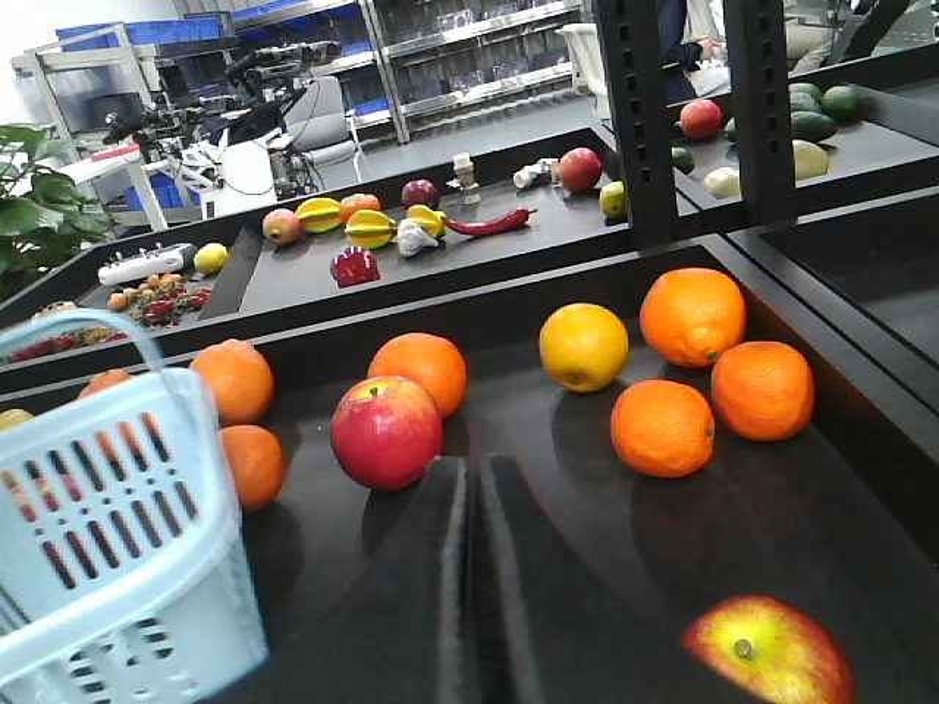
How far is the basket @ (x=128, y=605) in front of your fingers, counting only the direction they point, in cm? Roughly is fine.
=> about 16 cm
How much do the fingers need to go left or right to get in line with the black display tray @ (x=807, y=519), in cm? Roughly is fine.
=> right 23 cm
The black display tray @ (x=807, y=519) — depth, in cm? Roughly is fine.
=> about 48 cm
